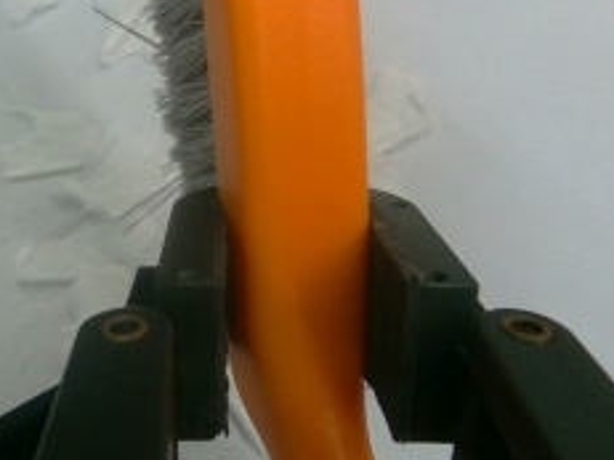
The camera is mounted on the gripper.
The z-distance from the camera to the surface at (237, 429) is 21.3 cm.
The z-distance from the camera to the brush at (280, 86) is 8.4 cm.
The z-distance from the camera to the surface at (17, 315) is 21.1 cm.
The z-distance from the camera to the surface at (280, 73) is 8.3 cm.
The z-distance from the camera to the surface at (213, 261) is 8.0 cm.
